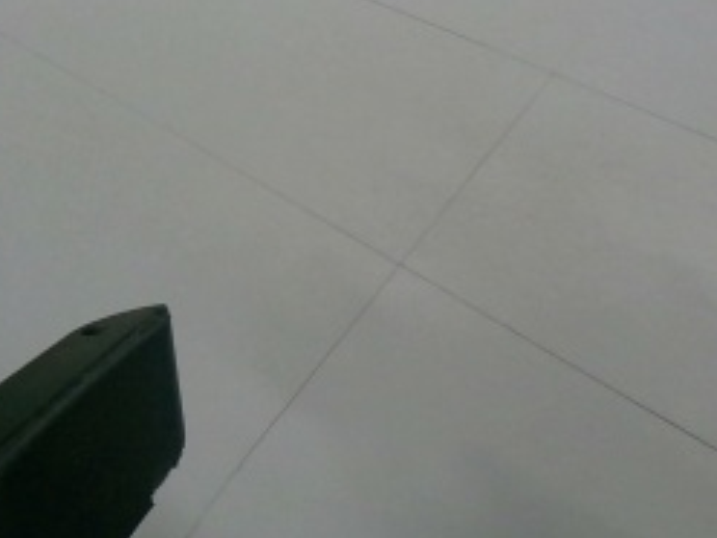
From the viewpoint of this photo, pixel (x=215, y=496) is 176 millimetres away.
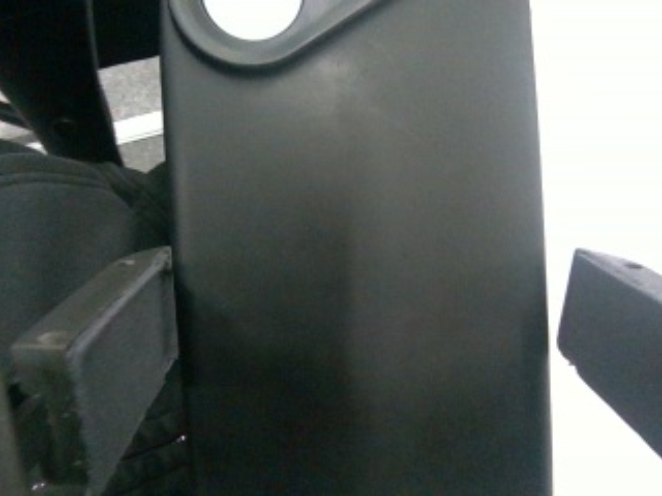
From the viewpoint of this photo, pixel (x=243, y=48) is 91 millimetres away.
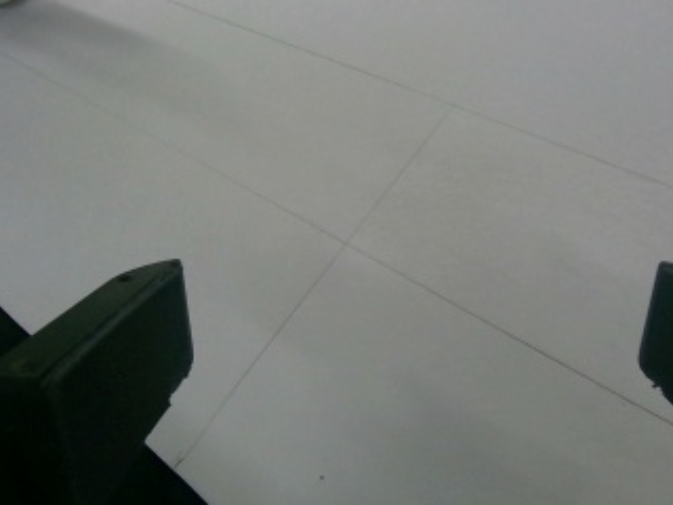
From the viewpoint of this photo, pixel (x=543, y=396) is 156 millimetres away.
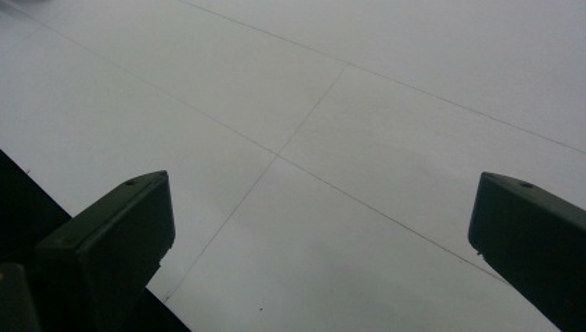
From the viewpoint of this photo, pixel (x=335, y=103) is 213 millimetres away.
